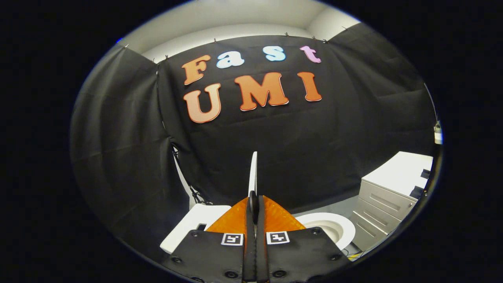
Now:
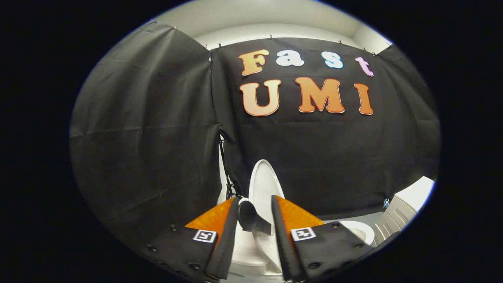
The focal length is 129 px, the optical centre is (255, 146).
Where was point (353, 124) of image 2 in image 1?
[300, 112]
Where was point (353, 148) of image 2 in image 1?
[306, 137]
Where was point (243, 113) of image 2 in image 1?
[190, 122]
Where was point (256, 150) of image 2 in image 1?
[209, 156]
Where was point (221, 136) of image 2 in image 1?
[175, 148]
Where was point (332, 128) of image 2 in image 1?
[278, 121]
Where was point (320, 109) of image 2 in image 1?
[263, 104]
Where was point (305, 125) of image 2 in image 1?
[250, 123]
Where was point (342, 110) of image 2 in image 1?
[286, 101]
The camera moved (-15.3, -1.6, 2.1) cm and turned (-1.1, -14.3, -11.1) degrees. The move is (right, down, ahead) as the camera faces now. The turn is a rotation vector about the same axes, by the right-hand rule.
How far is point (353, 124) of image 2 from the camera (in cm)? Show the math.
In image 1: (300, 112)
Lens distortion: too large to triangulate
Depth by eye ≈ 85.2 cm
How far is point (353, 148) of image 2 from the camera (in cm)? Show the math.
In image 1: (306, 137)
Lens distortion: too large to triangulate
Depth by eye ≈ 87.8 cm
